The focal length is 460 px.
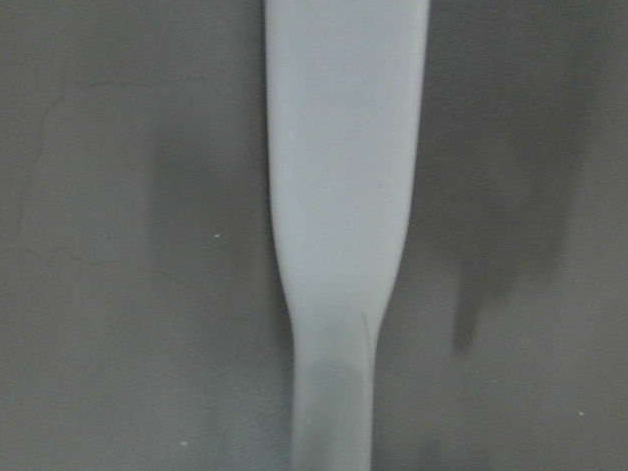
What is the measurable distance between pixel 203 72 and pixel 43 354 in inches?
5.49

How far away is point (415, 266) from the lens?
7.11 inches

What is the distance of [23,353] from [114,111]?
0.378 feet

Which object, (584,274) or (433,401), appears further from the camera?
(433,401)

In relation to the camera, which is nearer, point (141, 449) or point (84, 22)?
point (84, 22)

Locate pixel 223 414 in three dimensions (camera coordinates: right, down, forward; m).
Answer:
(-0.040, 0.080, 0.206)

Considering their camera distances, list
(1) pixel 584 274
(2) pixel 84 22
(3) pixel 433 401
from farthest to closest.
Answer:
(3) pixel 433 401 > (1) pixel 584 274 > (2) pixel 84 22

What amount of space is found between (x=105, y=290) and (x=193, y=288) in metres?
0.036

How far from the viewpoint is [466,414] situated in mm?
201

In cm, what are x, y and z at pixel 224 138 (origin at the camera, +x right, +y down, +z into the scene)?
(-3.3, -3.5, 16.9)

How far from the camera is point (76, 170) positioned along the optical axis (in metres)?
0.174

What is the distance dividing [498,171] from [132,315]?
156mm

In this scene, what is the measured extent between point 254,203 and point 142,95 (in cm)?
5.5

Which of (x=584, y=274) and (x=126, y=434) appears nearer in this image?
(x=584, y=274)

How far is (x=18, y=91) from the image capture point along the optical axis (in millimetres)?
166

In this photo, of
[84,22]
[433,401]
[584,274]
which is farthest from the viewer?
[433,401]

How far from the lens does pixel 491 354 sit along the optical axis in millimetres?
191

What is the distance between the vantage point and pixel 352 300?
0.165 m

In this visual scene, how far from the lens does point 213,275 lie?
18.6 centimetres

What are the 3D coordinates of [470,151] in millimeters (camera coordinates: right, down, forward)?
(56, -30, 166)

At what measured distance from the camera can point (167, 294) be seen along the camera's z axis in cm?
18.9

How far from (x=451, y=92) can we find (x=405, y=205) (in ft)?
0.138

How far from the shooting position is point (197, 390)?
203 millimetres
